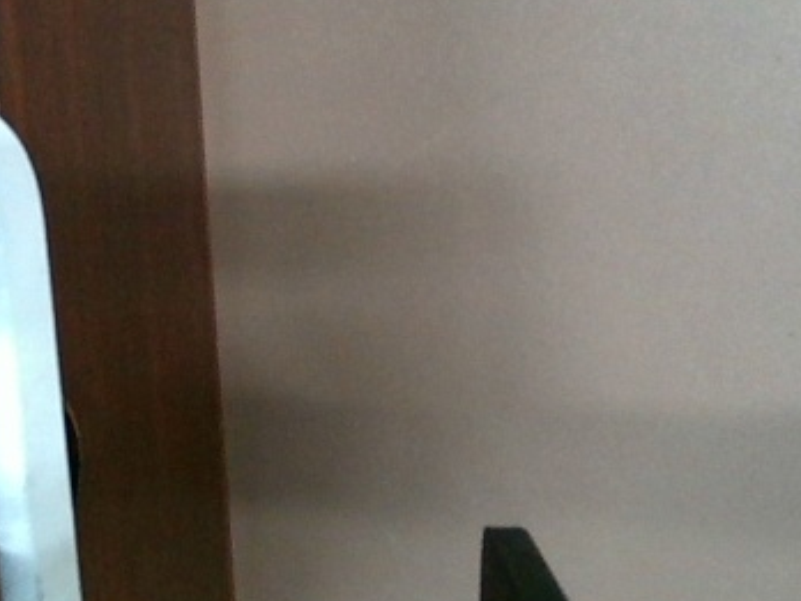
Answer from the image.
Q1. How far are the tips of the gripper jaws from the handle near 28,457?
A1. I'd put it at 5.1 cm.

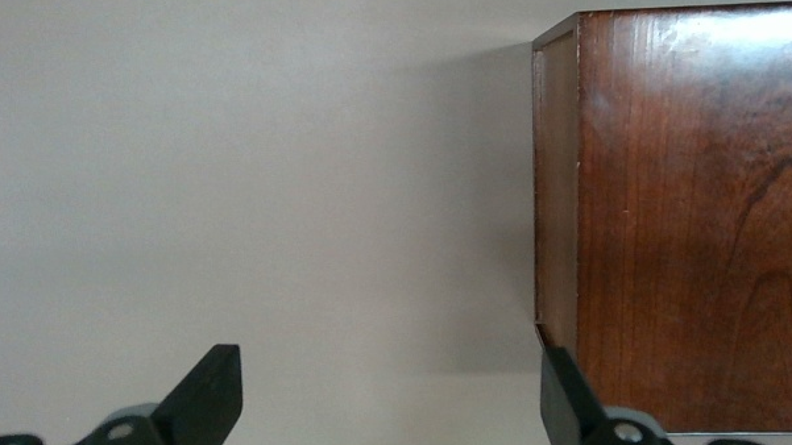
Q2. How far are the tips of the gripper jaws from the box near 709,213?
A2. I'd put it at 32.6 cm.

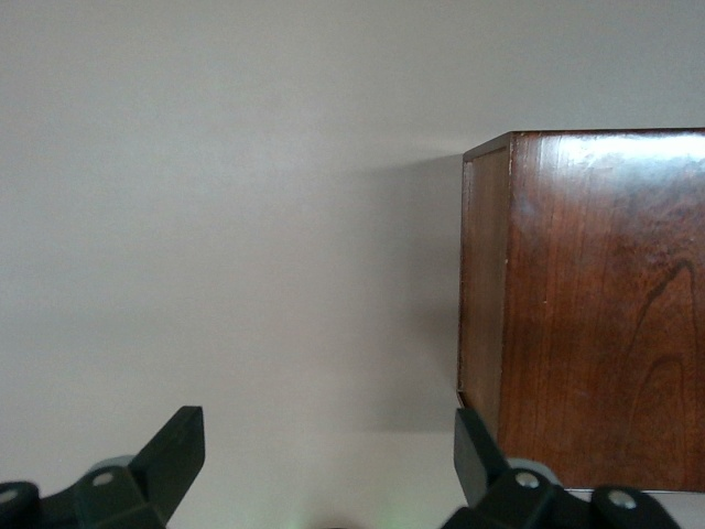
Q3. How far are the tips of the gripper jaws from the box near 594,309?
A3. I'd put it at 32.0 cm.

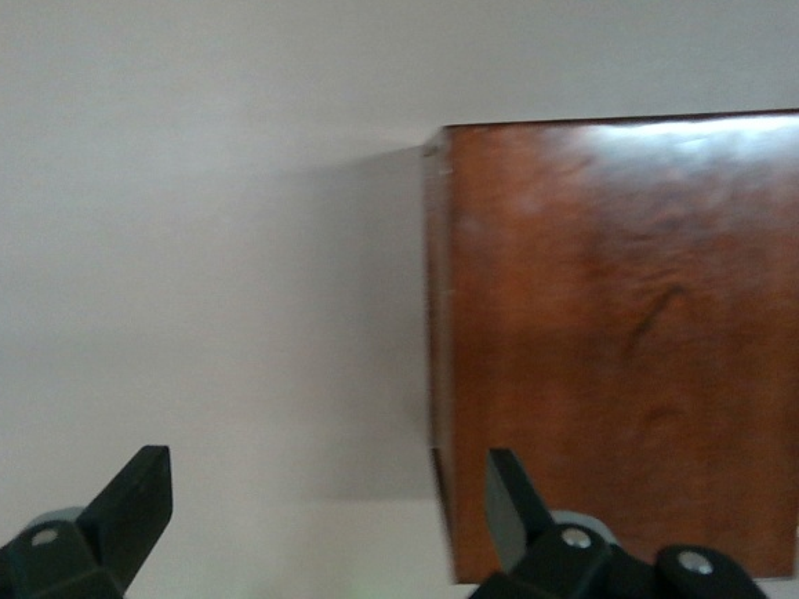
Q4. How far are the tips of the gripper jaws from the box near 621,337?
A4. I'd put it at 28.5 cm.

